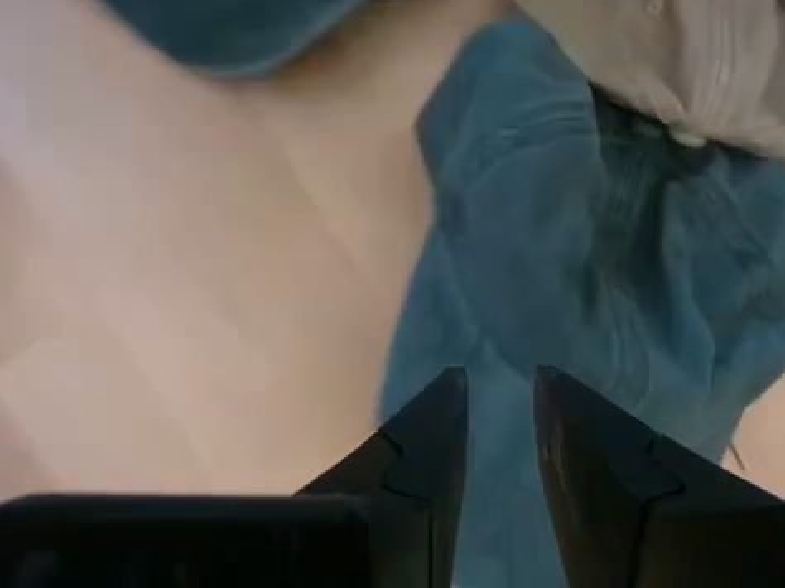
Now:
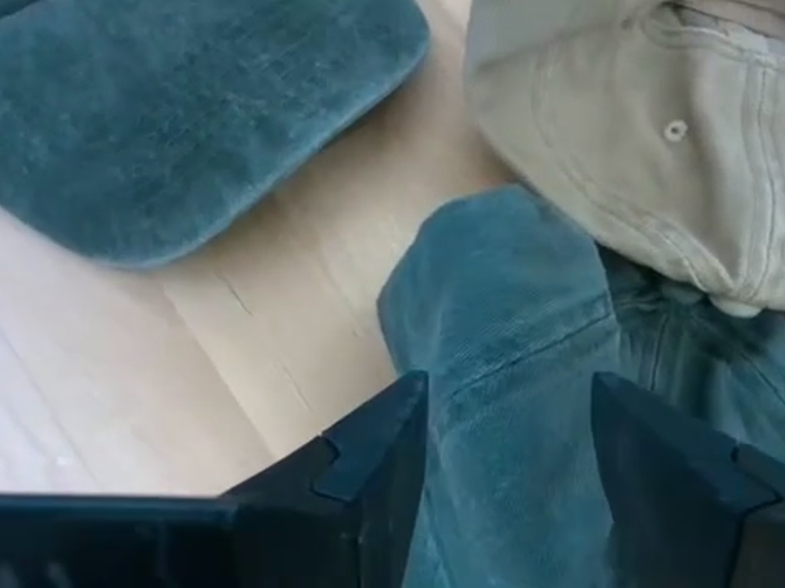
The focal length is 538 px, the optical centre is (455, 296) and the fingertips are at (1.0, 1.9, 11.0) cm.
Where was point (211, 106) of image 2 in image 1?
out of view
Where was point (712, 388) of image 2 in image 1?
[664, 201]
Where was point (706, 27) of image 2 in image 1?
out of view
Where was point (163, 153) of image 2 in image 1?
out of view
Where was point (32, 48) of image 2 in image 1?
out of view
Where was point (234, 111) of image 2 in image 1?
out of view
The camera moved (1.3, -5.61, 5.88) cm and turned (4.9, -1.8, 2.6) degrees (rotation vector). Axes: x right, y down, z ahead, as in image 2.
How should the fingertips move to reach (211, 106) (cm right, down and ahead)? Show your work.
Same point in image 1: out of view, so can't triangulate
Estimated depth ≈ 14.8 cm
Right of the camera = (x - centre x) * depth / focal length = (211 - 455) * 14.8 / 538 = -6.7 cm
Down from the camera = (y - centre y) * depth / focal length = (106 - 296) * 14.8 / 538 = -5.2 cm
From the fingertips = (right, down, depth) - fingertips = (-6.7, -5.2, 14.8) - (1.0, 1.9, 11.0) = (-7.7, -7.1, 3.8) cm
Between the fingers? no
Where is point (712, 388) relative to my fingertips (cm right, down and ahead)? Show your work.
Same point in image 1: (664, 201)
Lens distortion: small
With the camera's turn undone = (664, 201) rotated by (-4.9, 1.8, -2.6) degrees = (678, 237)
Shift in y = 237 - 388 = -151 px
Pixels from centre = 237 - 296 = -59 px
Depth = (focal length * move down - pixels from centre * move ahead) / shift = (538 * (-5.61) - (-59) * 5.88) / (-151) = (-3018.18 - (-346.92)) / (-151) = -2671.26 / (-151) = 17.7 cm
Right of the camera = (x - centre x) * depth / focal length = (712 - 455) * 17.7 / 538 = 8.5 cm
Down from the camera = (y - centre y) * depth / focal length = (388 - 296) * 17.7 / 538 = 3.0 cm
From the fingertips = (right, down, depth) - fingertips = (8.5, 3.0, 17.7) - (1.0, 1.9, 11.0) = (7.5, 1.1, 6.7) cm
Between the fingers? no
